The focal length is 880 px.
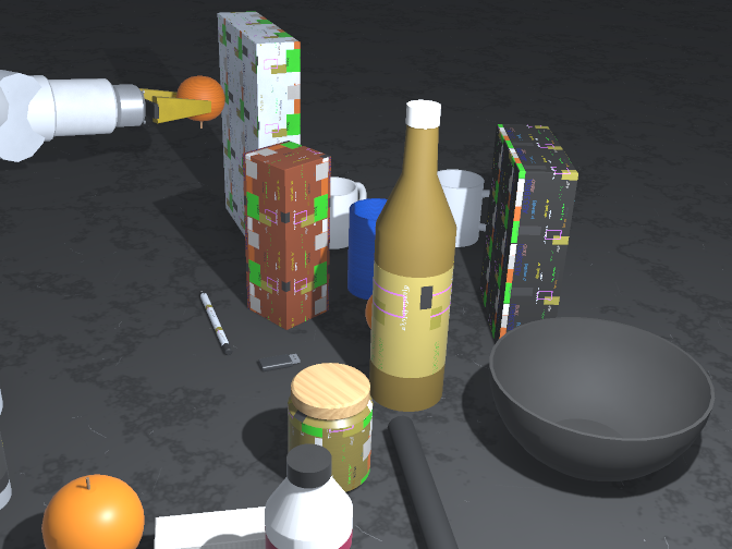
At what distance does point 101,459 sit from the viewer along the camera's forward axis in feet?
2.611

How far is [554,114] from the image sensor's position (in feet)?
5.891

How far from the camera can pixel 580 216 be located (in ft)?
4.363

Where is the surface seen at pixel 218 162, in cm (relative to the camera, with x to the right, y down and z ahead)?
(-24.8, -18.8, 148.2)

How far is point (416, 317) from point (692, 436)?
261 millimetres

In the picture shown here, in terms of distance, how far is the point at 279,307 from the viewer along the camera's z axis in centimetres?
100.0

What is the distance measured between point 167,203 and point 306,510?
0.830 m

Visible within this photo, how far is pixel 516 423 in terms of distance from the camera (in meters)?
0.754

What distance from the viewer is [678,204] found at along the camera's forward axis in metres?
1.386

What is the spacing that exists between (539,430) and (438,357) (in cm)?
15.4

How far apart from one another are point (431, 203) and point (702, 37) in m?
2.059

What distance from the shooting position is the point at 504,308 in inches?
37.32

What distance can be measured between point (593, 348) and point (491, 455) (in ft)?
0.530

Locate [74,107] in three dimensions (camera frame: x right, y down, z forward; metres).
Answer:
(-0.336, -0.193, 1.017)

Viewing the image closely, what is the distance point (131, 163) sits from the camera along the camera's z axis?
1464 mm

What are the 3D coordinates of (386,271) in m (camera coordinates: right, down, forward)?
(0.019, -0.003, 0.815)

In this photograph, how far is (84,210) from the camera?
4.221 ft

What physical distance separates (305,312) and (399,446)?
0.270m

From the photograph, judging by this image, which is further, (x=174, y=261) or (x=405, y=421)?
(x=174, y=261)
